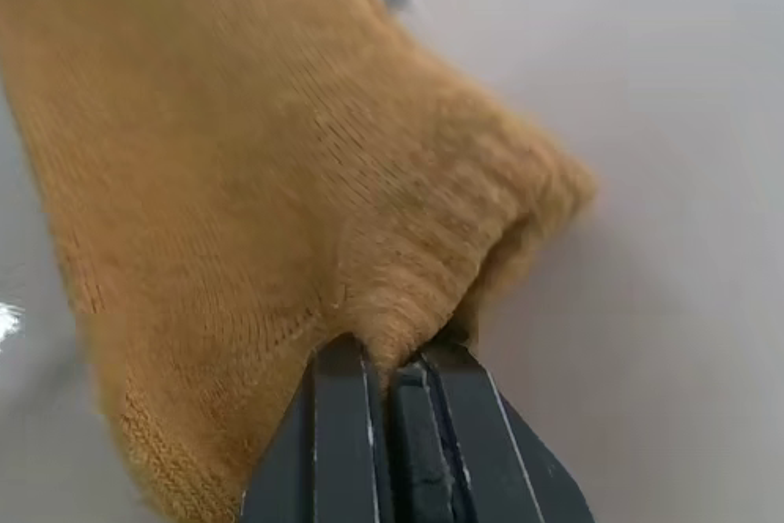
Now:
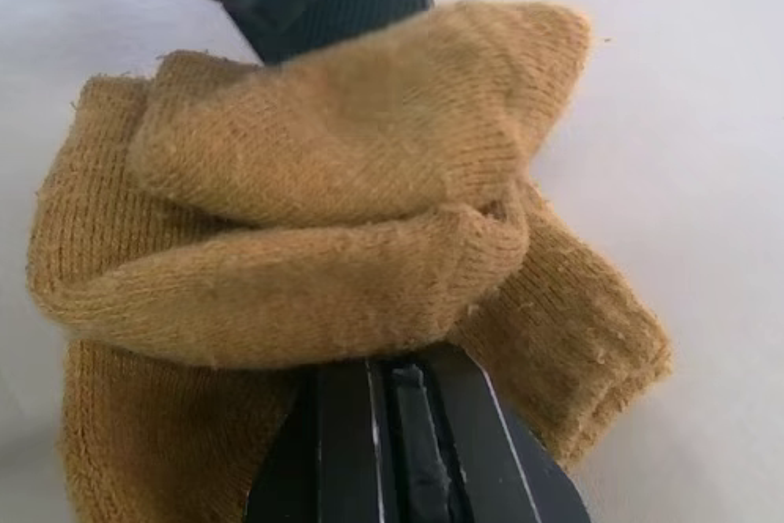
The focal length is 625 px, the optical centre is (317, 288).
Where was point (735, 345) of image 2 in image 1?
[747, 111]
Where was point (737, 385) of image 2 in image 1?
[754, 152]
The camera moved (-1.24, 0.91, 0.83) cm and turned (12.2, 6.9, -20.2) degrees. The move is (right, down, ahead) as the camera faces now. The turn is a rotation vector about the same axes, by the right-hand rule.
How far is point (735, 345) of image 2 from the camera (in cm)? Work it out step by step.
In image 1: (747, 111)
Lens distortion: small
With the camera's turn undone = (747, 111) rotated by (-12.2, -6.9, 20.2) degrees = (650, 385)
Shift in x = 650 − 735 = -85 px
Pixels from centre = 650 − 317 = 333 px
Depth = (focal length × move right − pixels from centre × move ahead) / shift = (625 × (-1.24) − 333 × 0.83) / (-85) = (-775 − 276.39) / (-85) = -1051.39 / (-85) = 12.4 cm
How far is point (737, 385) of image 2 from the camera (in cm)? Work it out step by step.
In image 1: (754, 152)
Lens distortion: small
With the camera's turn undone = (754, 152) rotated by (-12.2, -6.9, 20.2) degrees = (648, 424)
Shift in x = 648 − 737 = -89 px
Pixels from centre = 648 − 317 = 331 px
Depth = (focal length × move right − pixels from centre × move ahead) / shift = (625 × (-1.24) − 331 × 0.83) / (-89) = (-775 − 274.73) / (-89) = -1049.73 / (-89) = 11.8 cm
